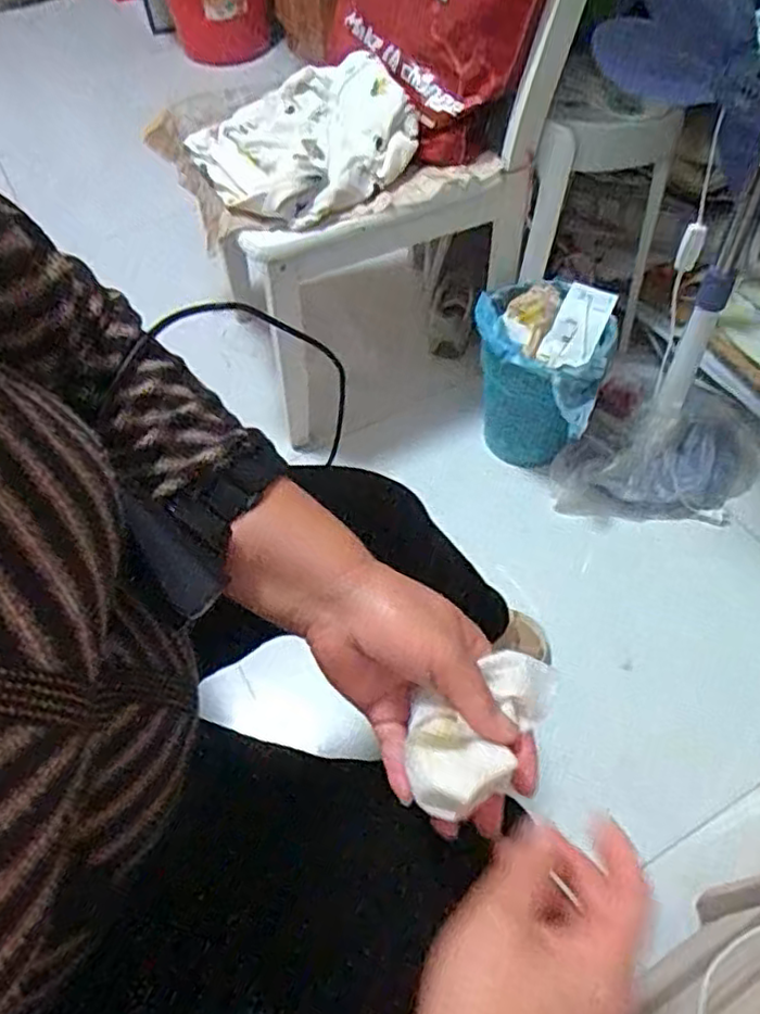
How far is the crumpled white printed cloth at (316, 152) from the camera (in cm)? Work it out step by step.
Edges: (222, 202), (406, 94)
Real size ≈ 28.9 cm
Size in the image = √((406 − 222)² + (202 − 94)²) = 213 px
Focal length ≈ 720 px
Depth = focal length × real size / size in the image = 720 × 28.9 / 213 = 97.7 cm
